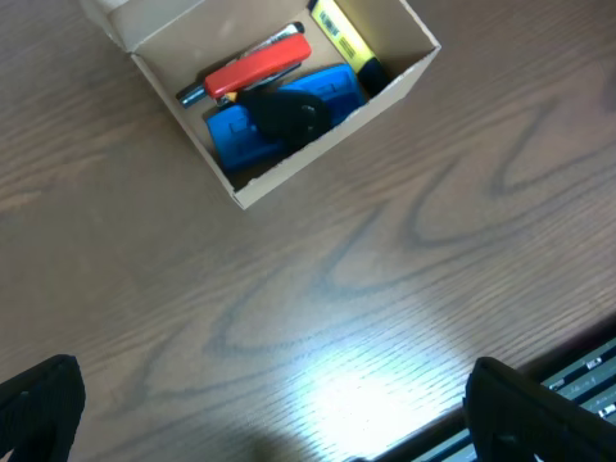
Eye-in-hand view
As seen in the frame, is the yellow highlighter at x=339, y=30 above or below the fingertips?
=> above
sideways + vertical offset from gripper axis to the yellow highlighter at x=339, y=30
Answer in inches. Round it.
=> right: 3 inches, then up: 3 inches
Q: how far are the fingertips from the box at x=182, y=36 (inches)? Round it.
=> 12 inches
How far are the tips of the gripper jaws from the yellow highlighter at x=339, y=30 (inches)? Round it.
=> 15 inches
